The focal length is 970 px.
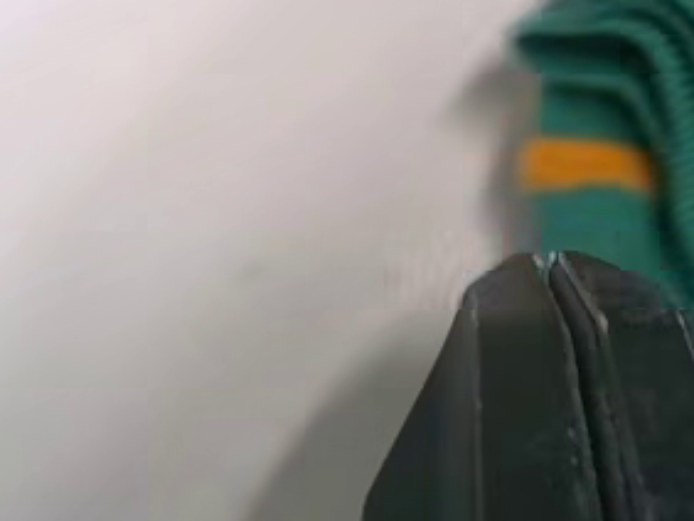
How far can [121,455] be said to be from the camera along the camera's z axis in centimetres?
12.3

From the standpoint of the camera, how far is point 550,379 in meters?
0.069

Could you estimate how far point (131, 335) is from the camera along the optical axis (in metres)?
0.130

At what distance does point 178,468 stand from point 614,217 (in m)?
0.061

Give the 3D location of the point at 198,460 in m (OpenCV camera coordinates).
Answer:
(-0.018, 0.024, 0.123)

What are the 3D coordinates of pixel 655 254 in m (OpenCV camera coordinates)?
(0.037, -0.001, 0.114)

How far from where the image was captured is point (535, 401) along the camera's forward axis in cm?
6.7

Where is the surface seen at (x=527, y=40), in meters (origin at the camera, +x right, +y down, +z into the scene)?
(0.024, -0.029, 0.127)

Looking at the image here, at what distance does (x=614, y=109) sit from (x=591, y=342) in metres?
0.058

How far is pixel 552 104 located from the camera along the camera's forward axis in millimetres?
123

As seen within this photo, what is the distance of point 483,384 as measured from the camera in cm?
6.9

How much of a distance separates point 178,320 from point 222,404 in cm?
1.3

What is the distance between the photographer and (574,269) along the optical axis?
0.081 meters

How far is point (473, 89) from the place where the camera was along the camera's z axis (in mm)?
150

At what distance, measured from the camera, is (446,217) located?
5.48 inches

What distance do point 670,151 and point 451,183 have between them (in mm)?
37
